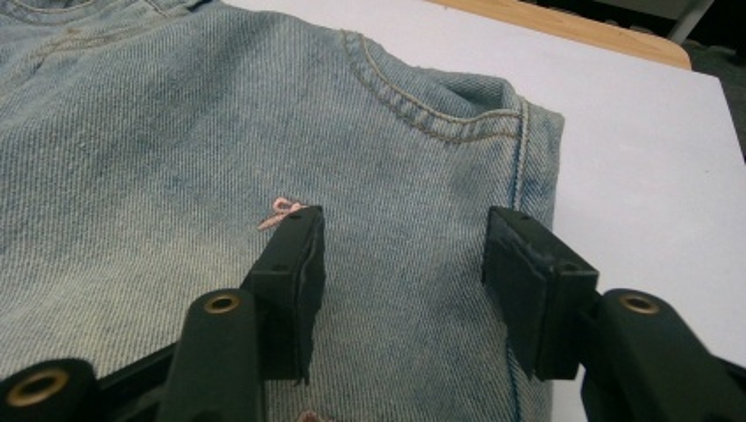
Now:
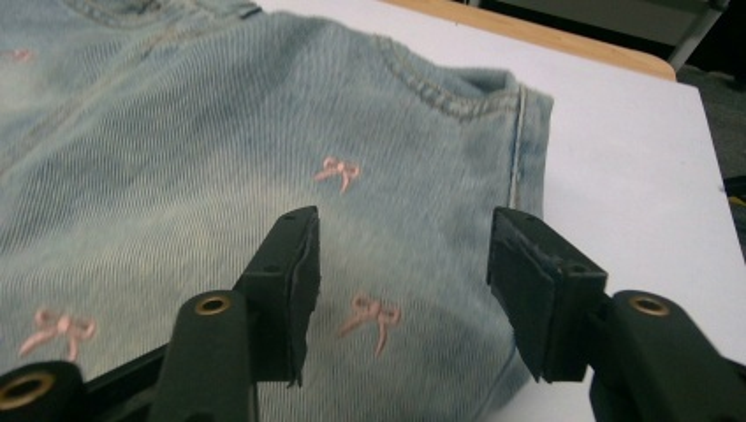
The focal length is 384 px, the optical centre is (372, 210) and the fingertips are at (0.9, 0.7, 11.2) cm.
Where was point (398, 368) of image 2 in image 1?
out of view
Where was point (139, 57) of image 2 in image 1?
[28, 71]
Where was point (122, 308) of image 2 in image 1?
out of view
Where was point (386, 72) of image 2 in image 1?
[353, 82]
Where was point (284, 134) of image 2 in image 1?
[221, 169]
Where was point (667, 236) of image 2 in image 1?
[692, 265]
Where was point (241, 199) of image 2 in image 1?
[163, 262]
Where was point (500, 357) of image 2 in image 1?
out of view
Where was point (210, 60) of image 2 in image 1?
[117, 77]
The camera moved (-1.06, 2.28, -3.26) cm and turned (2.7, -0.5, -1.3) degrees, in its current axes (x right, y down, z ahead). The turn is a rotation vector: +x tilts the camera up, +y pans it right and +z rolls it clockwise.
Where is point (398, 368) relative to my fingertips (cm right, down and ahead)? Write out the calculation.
Same point in image 1: out of view, so can't triangulate
Depth ≈ 12.0 cm
Right of the camera = (x - centre x) × depth / focal length = (398 - 372) × 12.0 / 384 = 0.8 cm
Down from the camera = (y - centre y) × depth / focal length = (368 - 210) × 12.0 / 384 = 4.9 cm
Offset = (right, down, depth) - fingertips = (0.8, 4.9, 12.0) - (0.9, 0.7, 11.2) = (-0.1, 4.2, 0.8) cm
Would closing now pinch that exact spot? no
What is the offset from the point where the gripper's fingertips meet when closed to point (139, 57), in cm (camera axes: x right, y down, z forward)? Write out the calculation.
Same point in image 1: (28, 71)
Lens distortion: small
Without the rotation = (28, 71) rotated by (-2.7, 0.5, 1.3) degrees = (42, 85)
Shift in x = 42 - 139 = -97 px
Pixels from centre = 42 - 372 = -330 px
Depth = (focal length × move right - pixels from centre × move ahead) / shift = (384 × (-1.06) - (-330) × (-3.26)) / (-97) = (-407.04 - 1075.8) / (-97) = -1482.84 / (-97) = 15.3 cm
Right of the camera = (x - centre x) × depth / focal length = (139 - 372) × 15.3 / 384 = -9.3 cm
Down from the camera = (y - centre y) × depth / focal length = (57 - 210) × 15.3 / 384 = -6.1 cm
Offset = (right, down, depth) - fingertips = (-9.3, -6.1, 15.3) - (0.9, 0.7, 11.2) = (-10.2, -6.8, 4.1) cm
Would closing now pinch that exact spot? no
